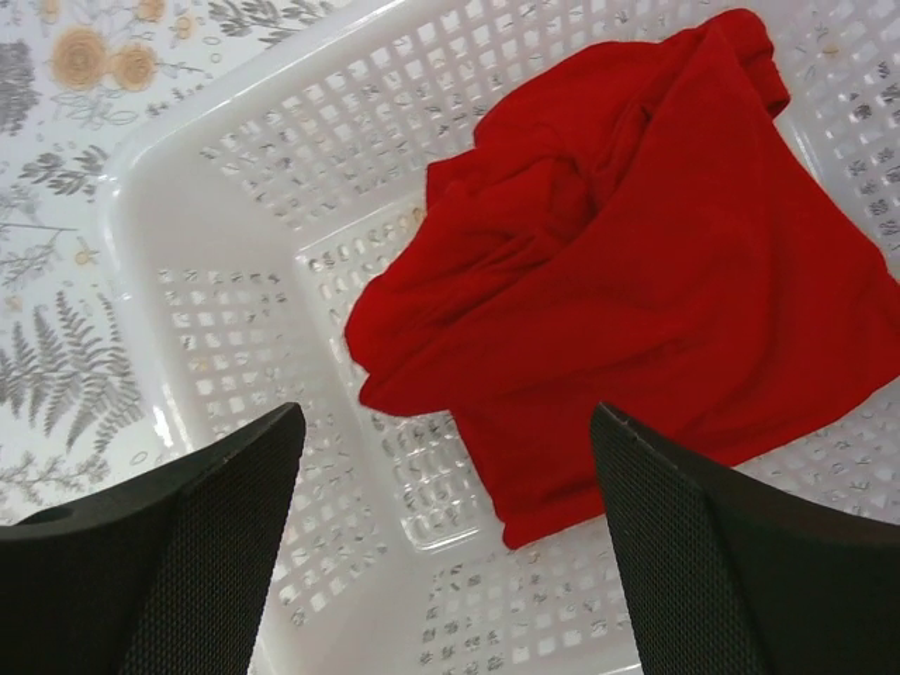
* **lateral move to align with the basket at x=211, y=269 (cm):** 11.3 to the left
* **the basket at x=211, y=269 forward distance from tips along the tool axis (cm):** 11.4
